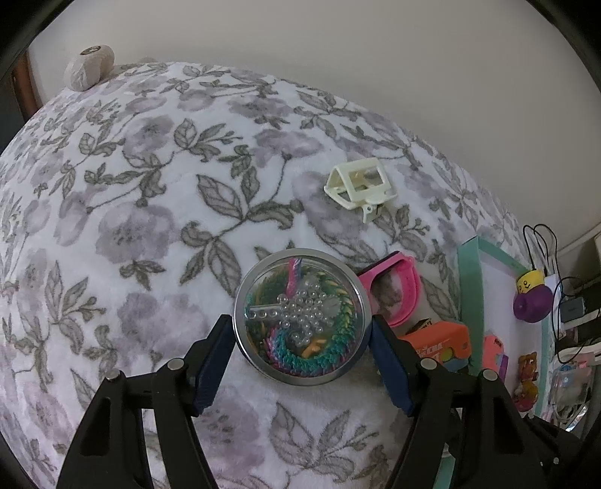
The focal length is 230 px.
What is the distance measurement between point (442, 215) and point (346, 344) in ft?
0.646

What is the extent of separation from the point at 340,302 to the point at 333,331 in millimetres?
15

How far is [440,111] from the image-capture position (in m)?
0.252

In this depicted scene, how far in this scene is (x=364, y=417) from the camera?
0.420ft

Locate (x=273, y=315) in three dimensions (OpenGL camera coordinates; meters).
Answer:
(-0.012, -0.026, -0.104)

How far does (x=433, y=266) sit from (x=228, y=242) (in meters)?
0.178

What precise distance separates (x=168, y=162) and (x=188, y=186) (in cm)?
3.8

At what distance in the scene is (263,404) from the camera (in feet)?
0.394

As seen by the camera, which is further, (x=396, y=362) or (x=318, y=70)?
(x=318, y=70)

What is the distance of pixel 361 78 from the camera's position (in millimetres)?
257

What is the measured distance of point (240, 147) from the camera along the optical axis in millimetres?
191

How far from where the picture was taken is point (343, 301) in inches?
4.43

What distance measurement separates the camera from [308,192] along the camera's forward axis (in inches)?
7.33

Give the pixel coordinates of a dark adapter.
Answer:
(573,308)

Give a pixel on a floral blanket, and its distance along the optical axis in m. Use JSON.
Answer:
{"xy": [157, 233], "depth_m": 0.145}

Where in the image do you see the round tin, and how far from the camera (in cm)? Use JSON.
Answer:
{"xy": [300, 318], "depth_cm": 10.6}

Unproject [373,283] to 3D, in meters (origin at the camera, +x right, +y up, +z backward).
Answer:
(0.055, -0.019, -0.168)

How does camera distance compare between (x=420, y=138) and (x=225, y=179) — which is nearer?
(x=225, y=179)

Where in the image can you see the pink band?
(394, 289)

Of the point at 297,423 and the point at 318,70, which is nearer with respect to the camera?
the point at 297,423

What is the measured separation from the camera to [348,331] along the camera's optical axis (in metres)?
0.107

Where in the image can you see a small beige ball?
(89, 71)

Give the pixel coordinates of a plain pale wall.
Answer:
[375,56]
